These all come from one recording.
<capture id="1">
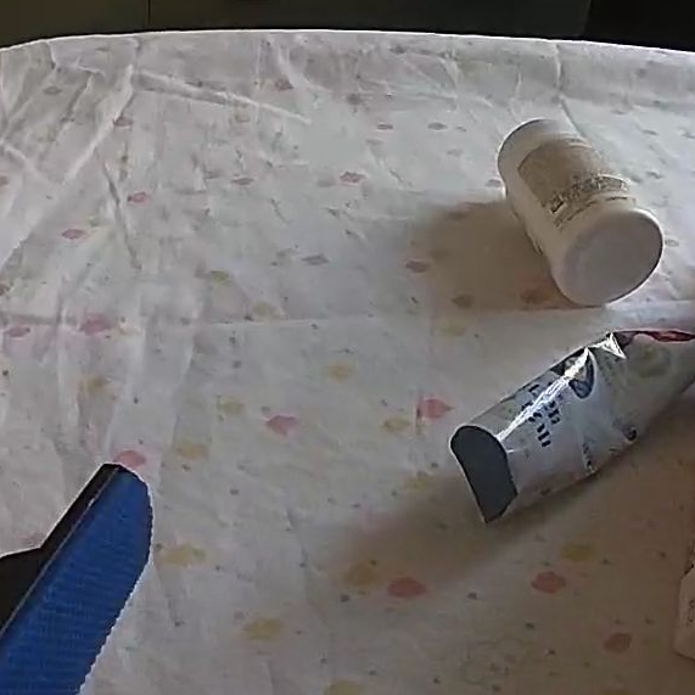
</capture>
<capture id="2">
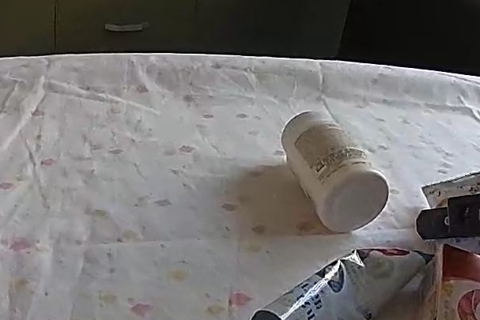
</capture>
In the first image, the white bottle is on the right.
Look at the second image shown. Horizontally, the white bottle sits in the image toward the right.
